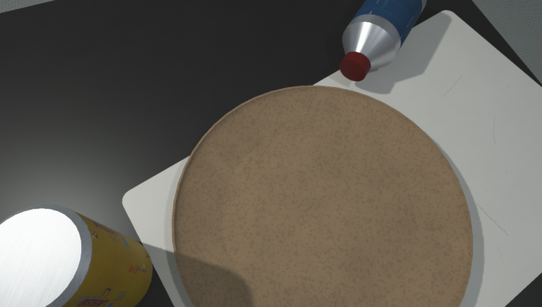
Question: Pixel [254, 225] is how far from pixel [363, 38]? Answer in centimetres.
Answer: 22 cm.

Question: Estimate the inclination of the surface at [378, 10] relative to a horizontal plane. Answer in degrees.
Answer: 14°.

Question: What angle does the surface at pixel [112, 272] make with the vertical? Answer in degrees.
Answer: 0°.

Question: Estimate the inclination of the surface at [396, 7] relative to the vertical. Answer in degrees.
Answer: 75°.

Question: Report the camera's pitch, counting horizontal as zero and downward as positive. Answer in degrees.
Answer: 66°.

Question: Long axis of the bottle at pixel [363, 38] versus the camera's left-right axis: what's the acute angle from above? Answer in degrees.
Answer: 58°.

